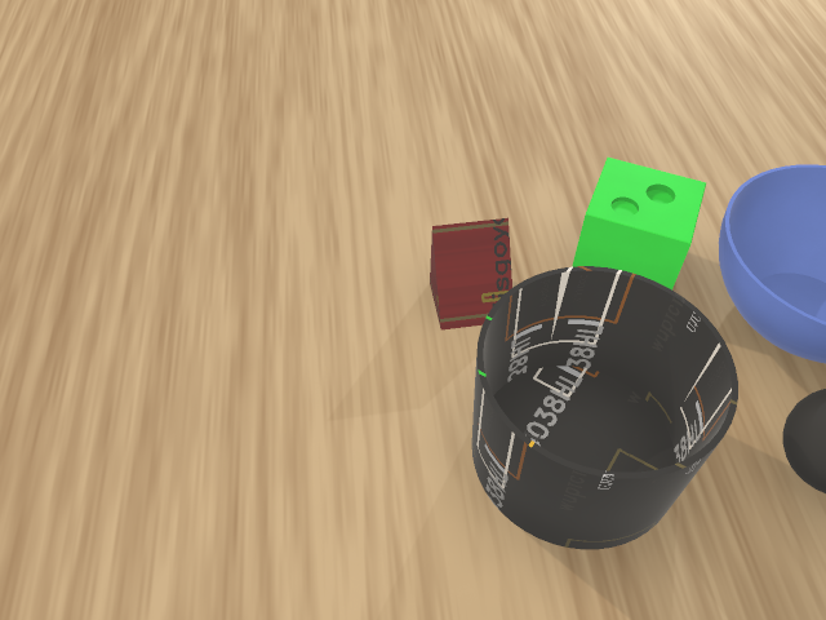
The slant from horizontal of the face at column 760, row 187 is 83 degrees.
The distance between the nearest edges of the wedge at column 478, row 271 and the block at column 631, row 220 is 4.4 centimeters.
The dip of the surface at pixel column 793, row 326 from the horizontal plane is 82 degrees.
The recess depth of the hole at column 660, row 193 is 0.5 centimeters.
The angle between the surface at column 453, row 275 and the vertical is 38 degrees.
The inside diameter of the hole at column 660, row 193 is 1.8 centimeters.
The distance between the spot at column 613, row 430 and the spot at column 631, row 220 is 12.5 centimeters.
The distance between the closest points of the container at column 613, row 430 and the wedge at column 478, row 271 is 3.8 centimeters.
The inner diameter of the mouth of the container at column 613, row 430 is 11.5 centimeters.
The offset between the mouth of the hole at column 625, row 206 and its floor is 0.3 centimeters.
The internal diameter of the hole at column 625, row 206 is 1.7 centimeters.
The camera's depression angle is 51 degrees.
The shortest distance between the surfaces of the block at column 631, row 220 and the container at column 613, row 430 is 6.2 centimeters.
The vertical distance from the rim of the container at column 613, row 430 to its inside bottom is 8.0 centimeters.
